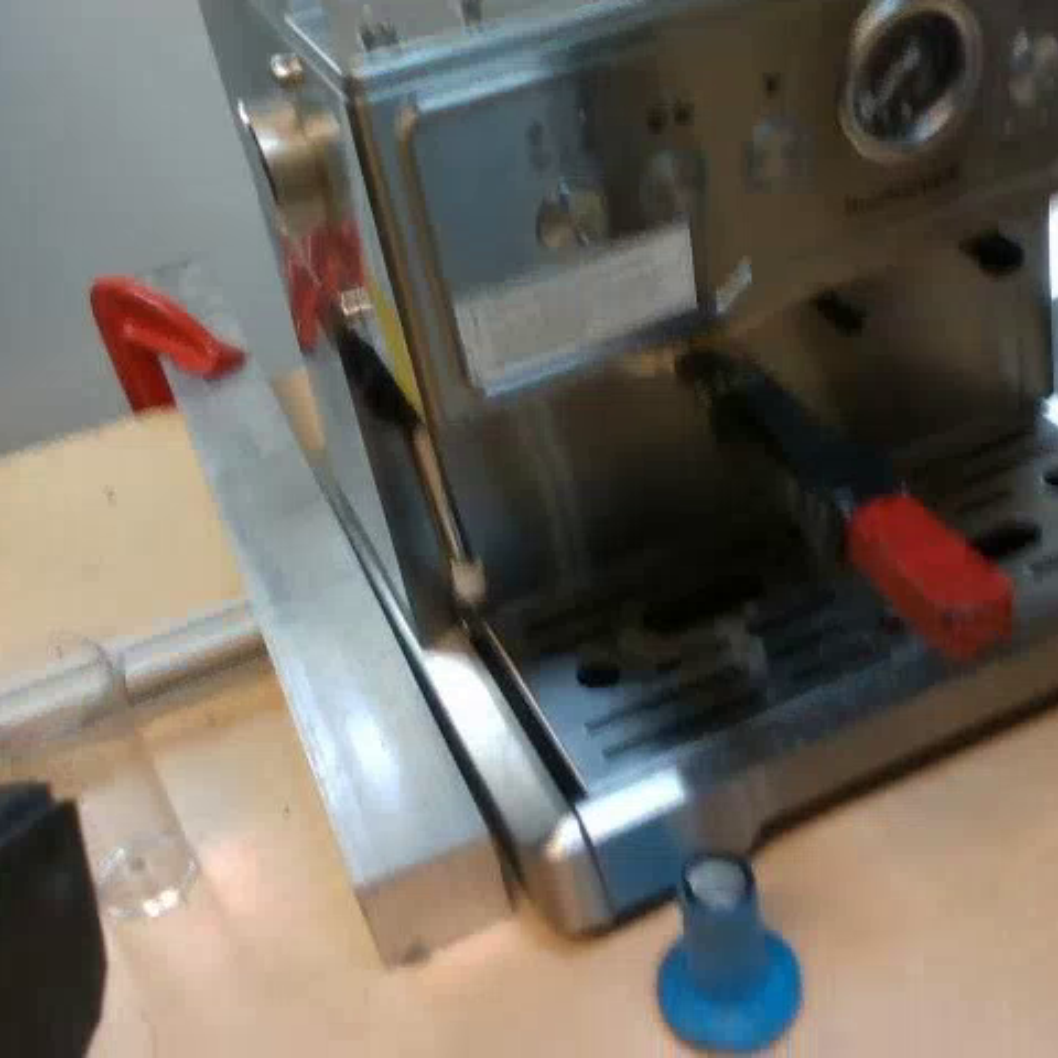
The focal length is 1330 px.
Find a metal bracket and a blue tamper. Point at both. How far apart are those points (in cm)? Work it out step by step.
Metal bracket: pixel (311, 662), depth ≈ 56.1 cm
Blue tamper: pixel (726, 979), depth ≈ 44.3 cm
Difference in the image plane ≈ 18.8 cm
Depth difference = 56.1 − 44.3 = 11.8 cm
Distance = √(difference in the image plane² + depth difference²) = √(18.8² + 11.8²) = 22.2 cm
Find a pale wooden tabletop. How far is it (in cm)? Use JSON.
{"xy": [973, 882], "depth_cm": 49.5}
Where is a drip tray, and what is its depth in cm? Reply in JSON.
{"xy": [907, 719], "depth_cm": 50.4}
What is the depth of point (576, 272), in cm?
35.9
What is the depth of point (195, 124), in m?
0.900
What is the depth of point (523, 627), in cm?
54.9
